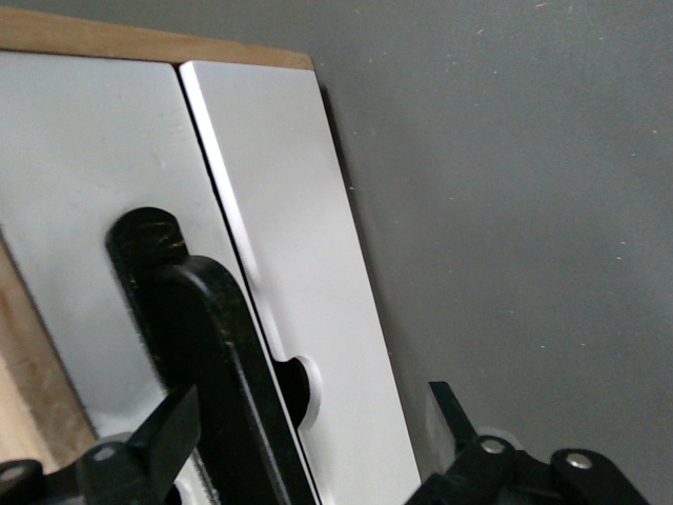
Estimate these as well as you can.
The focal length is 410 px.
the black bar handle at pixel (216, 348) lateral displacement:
Left by 0.04 metres
